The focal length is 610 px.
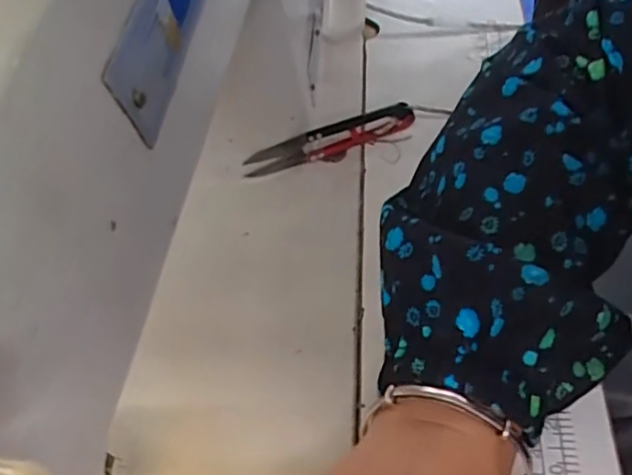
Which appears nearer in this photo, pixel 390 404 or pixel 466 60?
pixel 390 404

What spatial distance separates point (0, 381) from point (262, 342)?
222 millimetres

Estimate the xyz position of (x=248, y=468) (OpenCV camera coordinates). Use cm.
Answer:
(-3.1, 10.5, 27.9)

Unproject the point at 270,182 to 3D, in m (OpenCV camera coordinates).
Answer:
(-0.027, -0.033, 0.364)

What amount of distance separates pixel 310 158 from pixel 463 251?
0.502 ft

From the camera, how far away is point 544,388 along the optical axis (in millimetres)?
240

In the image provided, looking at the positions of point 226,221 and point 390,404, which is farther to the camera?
point 226,221

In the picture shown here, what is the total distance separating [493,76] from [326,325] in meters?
0.15

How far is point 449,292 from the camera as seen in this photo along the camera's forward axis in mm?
244

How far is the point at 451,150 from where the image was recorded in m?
0.30

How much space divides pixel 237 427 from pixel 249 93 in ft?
0.56

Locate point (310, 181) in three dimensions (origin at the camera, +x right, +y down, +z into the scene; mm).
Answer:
(-4, -34, 371)

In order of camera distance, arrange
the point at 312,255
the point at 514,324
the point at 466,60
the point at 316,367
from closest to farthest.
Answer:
1. the point at 514,324
2. the point at 316,367
3. the point at 312,255
4. the point at 466,60

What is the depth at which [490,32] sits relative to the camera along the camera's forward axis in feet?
1.39

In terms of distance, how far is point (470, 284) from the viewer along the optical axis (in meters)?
0.24

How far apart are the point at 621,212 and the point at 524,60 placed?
3.42 inches

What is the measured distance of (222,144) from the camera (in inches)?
13.66

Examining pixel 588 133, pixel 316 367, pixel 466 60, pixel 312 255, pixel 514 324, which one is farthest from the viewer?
pixel 466 60

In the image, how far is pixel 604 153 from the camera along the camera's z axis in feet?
0.90

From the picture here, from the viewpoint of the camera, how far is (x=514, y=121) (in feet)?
0.92

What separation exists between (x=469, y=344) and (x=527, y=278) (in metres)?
0.03

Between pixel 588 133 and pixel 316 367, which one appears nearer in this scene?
pixel 588 133

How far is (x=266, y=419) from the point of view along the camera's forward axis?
291 millimetres
